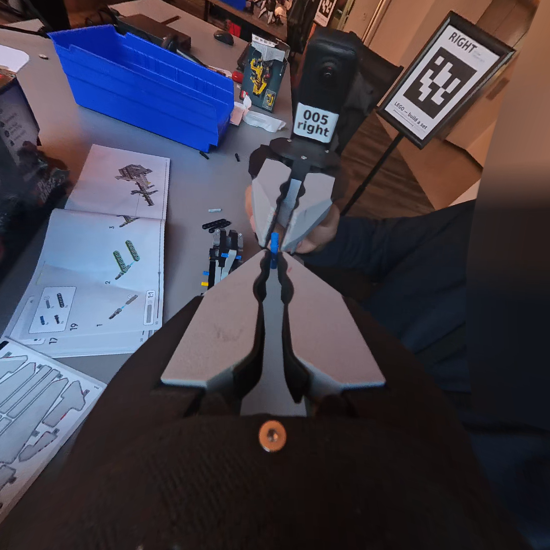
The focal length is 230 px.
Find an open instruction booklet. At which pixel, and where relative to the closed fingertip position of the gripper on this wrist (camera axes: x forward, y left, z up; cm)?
(101,267), offset (13.1, 21.3, -0.6)

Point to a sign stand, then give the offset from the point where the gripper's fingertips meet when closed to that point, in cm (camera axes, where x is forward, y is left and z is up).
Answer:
(443, 80), offset (63.7, -57.7, 65.0)

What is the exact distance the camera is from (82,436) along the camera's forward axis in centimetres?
5.3

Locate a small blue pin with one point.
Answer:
[274,247]

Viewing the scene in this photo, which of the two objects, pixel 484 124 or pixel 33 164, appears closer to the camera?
pixel 33 164

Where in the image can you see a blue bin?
(143, 86)

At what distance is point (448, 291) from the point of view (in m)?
0.286

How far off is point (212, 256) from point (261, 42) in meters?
0.755

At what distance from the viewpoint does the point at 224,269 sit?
306 millimetres

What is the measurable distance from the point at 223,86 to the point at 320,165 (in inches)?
21.98

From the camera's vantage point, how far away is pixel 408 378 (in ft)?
0.214

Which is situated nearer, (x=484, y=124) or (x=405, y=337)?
(x=405, y=337)

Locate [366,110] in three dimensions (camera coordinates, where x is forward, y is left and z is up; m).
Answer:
(1.062, -0.421, 0.757)

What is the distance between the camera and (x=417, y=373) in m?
0.067

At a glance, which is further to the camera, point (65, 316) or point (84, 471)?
point (65, 316)

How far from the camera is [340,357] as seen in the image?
71mm

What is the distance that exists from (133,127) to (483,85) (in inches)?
40.93

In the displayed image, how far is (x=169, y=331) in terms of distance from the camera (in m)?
0.080

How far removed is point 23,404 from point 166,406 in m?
0.253

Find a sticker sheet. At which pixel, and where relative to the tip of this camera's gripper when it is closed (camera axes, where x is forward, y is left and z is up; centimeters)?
(38, 396), offset (5.6, 21.3, -12.4)

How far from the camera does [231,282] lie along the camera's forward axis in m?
0.104

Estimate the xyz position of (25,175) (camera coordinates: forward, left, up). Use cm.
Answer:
(25.8, 27.9, 11.1)
